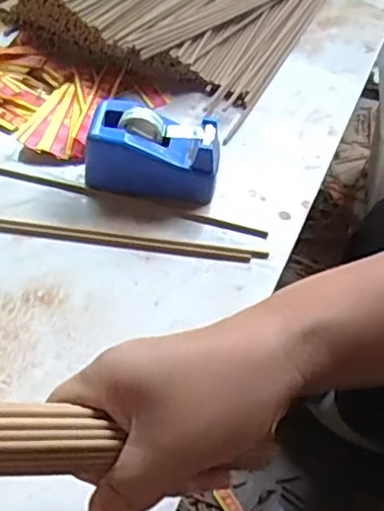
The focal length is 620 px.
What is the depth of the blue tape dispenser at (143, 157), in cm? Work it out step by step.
Endpoints: (85, 142), (219, 165)
True size ≈ 10.4 cm
Apparent size = √((219 - 85)² + (165 - 142)²) = 136 px
Distance = focal length × true size / apparent size = 620 × 10.4 / 136 = 47.4 cm
